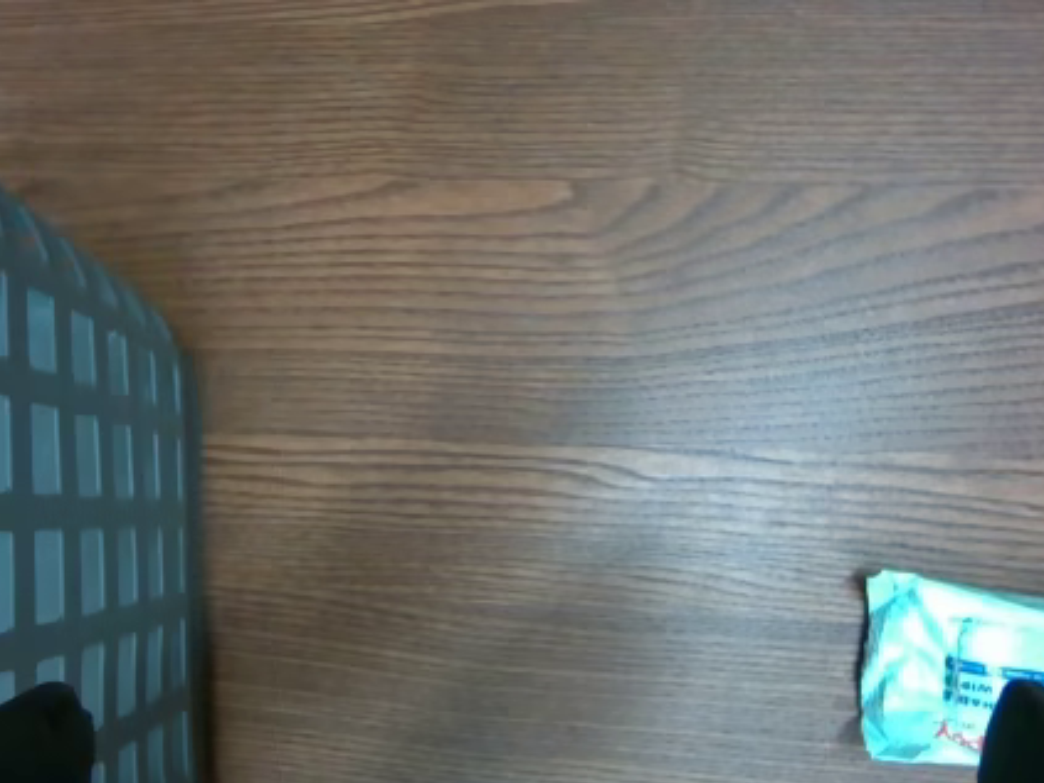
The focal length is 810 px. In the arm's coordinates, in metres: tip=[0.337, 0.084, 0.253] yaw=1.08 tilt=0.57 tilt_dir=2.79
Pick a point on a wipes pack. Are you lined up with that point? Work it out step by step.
Wipes pack: at (961, 638)
Spot straight below the gripper: (562, 590)
Error right in the picture ≈ 0.158 m
Error up in the picture ≈ -0.015 m
Picture right, in the arm's axes = (cos(yaw), sin(yaw)) = (cos(1.08), sin(1.08)) = (0.471, 0.882)
Picture up, in the arm's axes = (-sin(yaw), cos(yaw)) = (-0.882, 0.471)
Move = error right × picture right + error up × picture up = 0.158 × (0.471, 0.882) + (-0.015) × (-0.882, 0.471) = (0.088, 0.132) m
Target = tip + move = (0.337, 0.084) + (0.088, 0.132) = (0.425, 0.216) m
Distance to move = √(0.088² + 0.132²) = 0.159 m
Lined up (within 0.02 m)? 0.159 ≥ 0.02, so no
